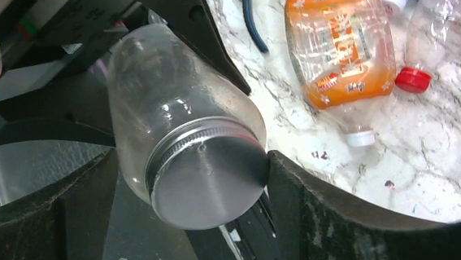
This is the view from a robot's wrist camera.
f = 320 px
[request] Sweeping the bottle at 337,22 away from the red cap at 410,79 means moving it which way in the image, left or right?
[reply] left
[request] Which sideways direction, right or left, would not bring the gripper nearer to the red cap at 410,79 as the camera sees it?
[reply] left
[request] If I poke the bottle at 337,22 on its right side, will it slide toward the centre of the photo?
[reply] yes
